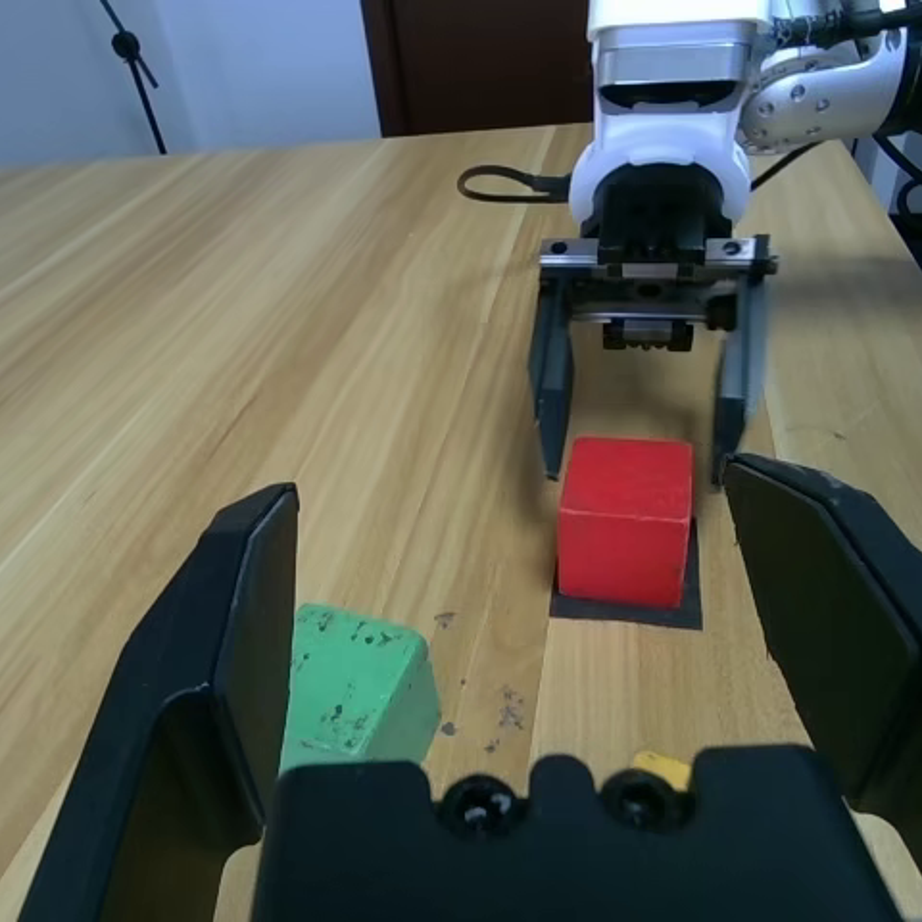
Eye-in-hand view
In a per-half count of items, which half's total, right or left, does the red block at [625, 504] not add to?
Left

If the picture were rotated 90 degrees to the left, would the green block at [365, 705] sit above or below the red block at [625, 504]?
Below

